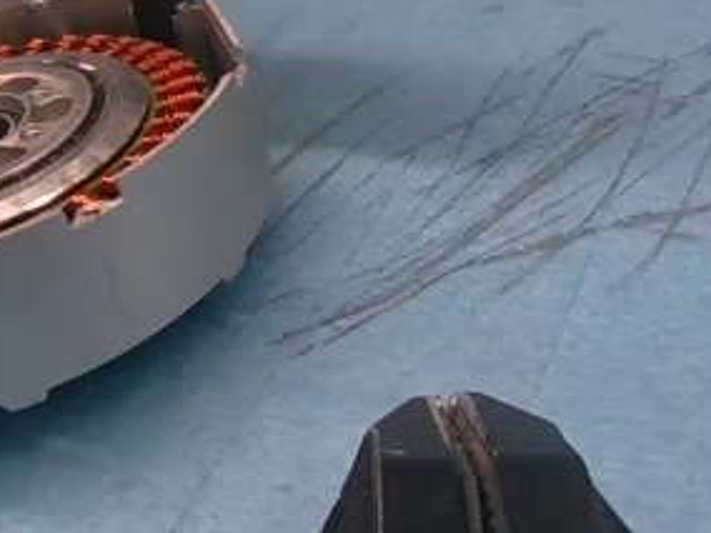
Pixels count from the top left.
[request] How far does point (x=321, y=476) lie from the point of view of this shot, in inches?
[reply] 5.4
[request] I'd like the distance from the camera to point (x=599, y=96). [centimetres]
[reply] 20.2
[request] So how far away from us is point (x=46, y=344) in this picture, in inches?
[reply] 5.4
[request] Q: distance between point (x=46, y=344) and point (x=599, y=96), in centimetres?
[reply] 12.1
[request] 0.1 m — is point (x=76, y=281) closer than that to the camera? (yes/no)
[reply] No.
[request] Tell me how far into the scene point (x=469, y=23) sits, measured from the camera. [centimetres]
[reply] 23.6
